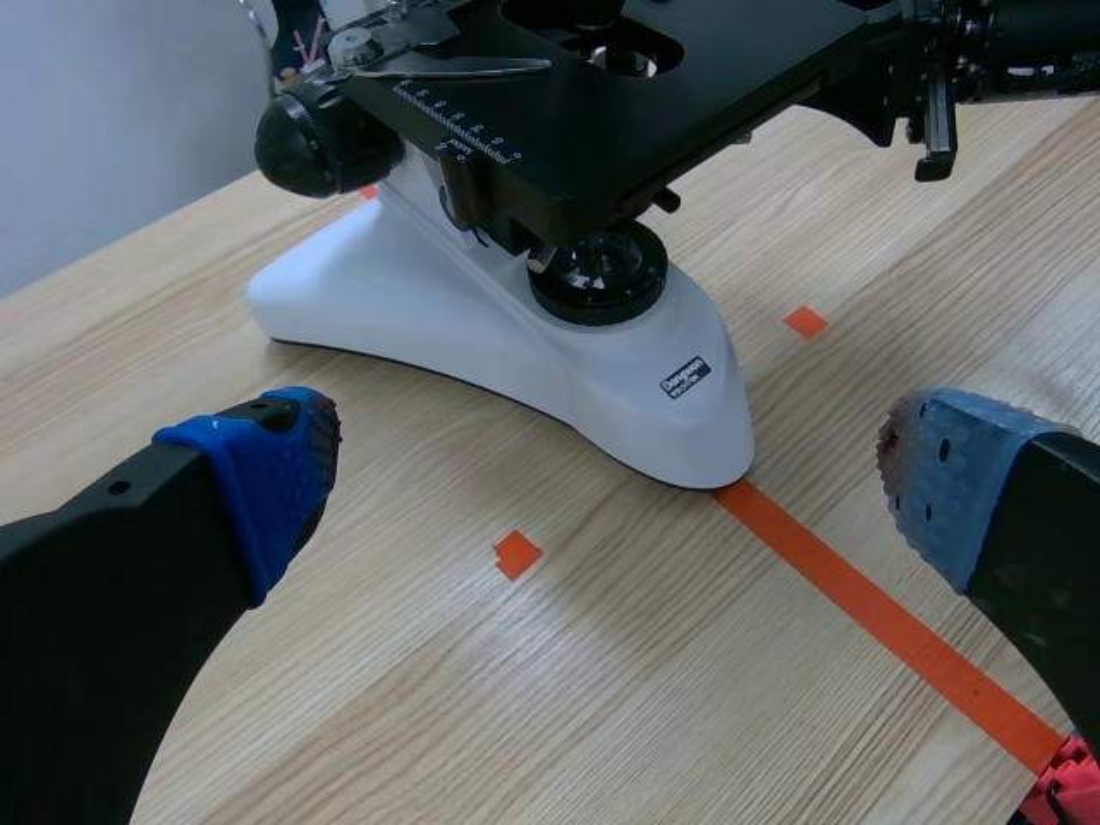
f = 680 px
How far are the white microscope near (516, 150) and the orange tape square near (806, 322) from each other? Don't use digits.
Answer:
twenty-five centimetres
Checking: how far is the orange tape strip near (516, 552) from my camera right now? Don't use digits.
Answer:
thirty-two centimetres
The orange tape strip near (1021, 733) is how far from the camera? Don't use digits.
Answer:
twenty-six centimetres
